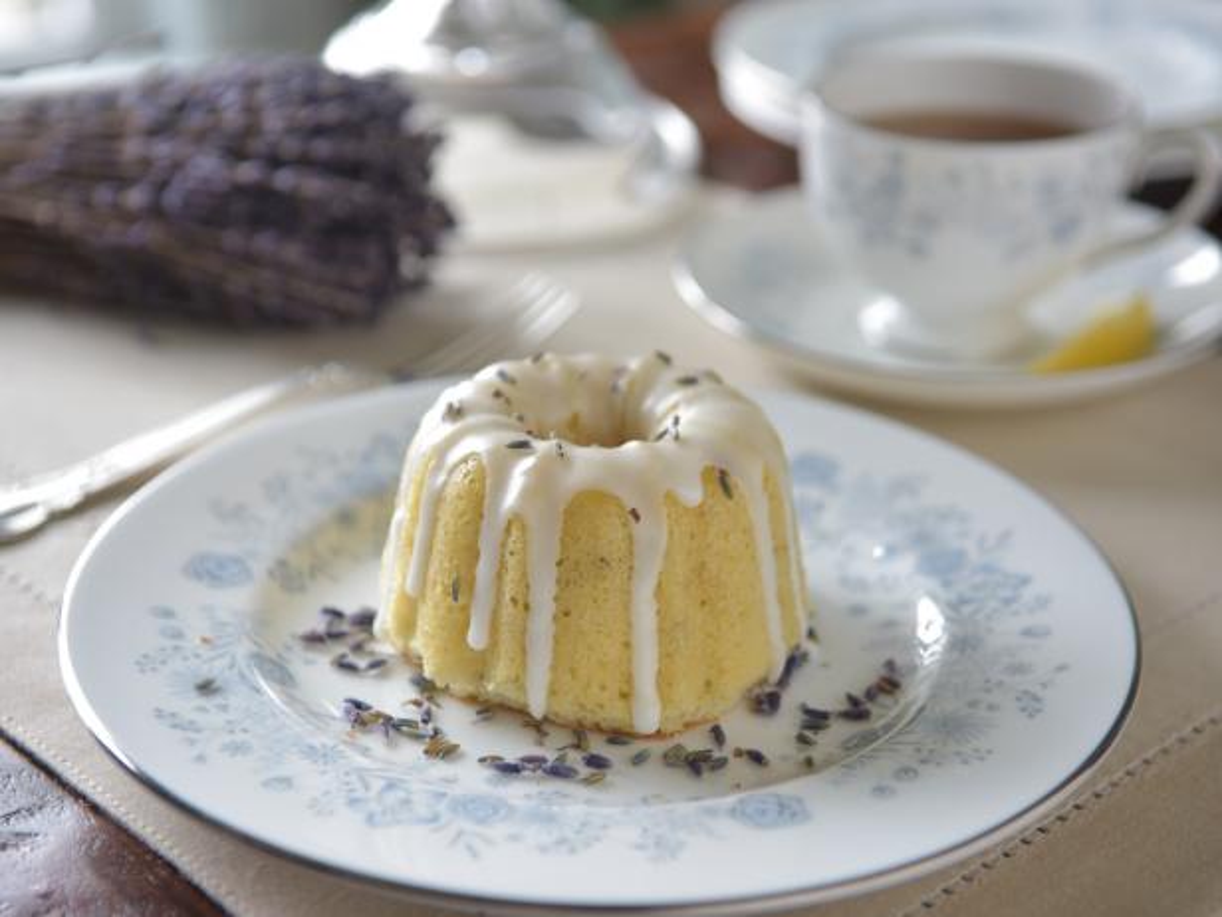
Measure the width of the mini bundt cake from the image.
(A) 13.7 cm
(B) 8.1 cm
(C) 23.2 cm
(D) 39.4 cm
B
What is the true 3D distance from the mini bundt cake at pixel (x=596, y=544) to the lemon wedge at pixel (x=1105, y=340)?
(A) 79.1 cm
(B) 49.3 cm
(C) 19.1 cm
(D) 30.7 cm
C
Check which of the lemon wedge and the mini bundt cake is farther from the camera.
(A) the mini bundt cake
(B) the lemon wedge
B
